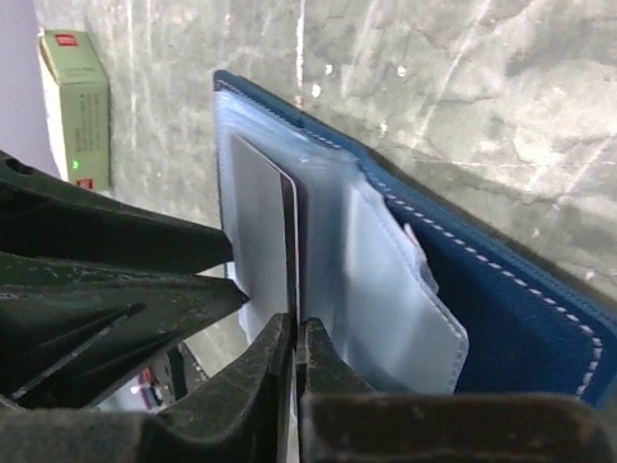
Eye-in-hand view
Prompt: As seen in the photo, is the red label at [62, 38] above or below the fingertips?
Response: The red label at [62, 38] appears above the fingertips in the photo.

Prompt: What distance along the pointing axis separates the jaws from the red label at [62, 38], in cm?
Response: It's 25.4 cm.

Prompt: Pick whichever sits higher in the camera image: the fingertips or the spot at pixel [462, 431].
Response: In the camera image, the fingertips appear higher than the spot at pixel [462, 431].

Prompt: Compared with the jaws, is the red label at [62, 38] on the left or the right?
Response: My answer: left.

